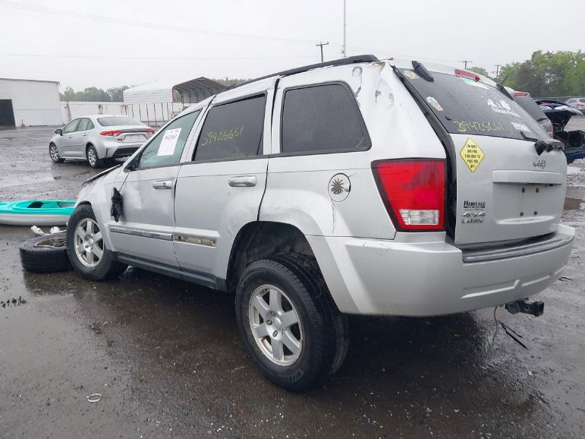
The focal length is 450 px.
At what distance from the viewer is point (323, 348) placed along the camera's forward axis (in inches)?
100

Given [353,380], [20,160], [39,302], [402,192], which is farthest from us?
[20,160]

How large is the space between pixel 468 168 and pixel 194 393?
209 cm

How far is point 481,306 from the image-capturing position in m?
2.50

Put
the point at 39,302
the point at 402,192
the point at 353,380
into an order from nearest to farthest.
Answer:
1. the point at 402,192
2. the point at 353,380
3. the point at 39,302

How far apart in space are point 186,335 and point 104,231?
1564 mm

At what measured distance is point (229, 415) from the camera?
2600 mm

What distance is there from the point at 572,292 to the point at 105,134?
12673mm

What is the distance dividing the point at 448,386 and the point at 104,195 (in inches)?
140

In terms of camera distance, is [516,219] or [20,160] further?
[20,160]

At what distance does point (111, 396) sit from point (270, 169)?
5.63 feet

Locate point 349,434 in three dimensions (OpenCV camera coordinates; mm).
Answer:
(307, 1154, 2429)

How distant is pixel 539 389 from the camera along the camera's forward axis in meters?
2.81

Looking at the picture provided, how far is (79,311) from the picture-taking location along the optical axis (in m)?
4.05

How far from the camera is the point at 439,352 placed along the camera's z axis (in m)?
3.28

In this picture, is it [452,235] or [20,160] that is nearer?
[452,235]

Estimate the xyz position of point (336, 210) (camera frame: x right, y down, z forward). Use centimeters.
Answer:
(24, -5, 251)

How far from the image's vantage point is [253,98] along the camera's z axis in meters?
3.33

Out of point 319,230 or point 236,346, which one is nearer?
point 319,230

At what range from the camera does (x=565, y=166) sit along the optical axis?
3108mm

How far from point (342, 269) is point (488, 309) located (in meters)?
2.22

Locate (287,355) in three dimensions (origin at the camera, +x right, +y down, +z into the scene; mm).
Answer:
(-34, 871, 2891)

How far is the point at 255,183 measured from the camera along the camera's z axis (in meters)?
2.99
